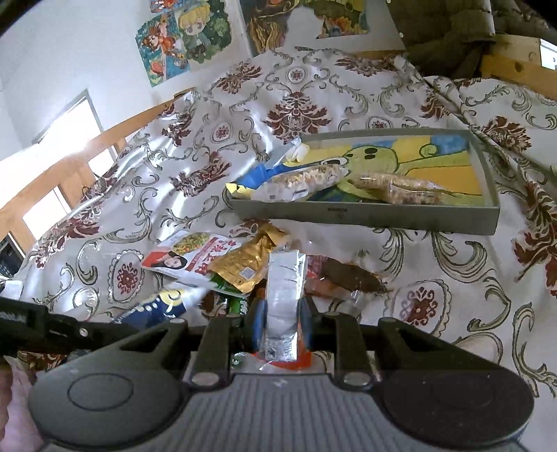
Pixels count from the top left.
(1) Between the spot at pixel <216, 143> and the spot at pixel <184, 78>, what's closest to the camera?
Solution: the spot at pixel <216, 143>
(2) Which is closer to the camera if you compare the spot at pixel <416, 260> and the spot at pixel <137, 171>?
Solution: the spot at pixel <416, 260>
(3) Looking at this photo, what's the depth of the spot at pixel <189, 150>, in mm?
Solution: 615 millimetres
(4) distance camera the spot at pixel <461, 243>
Measure in mm.
Solution: 208 millimetres
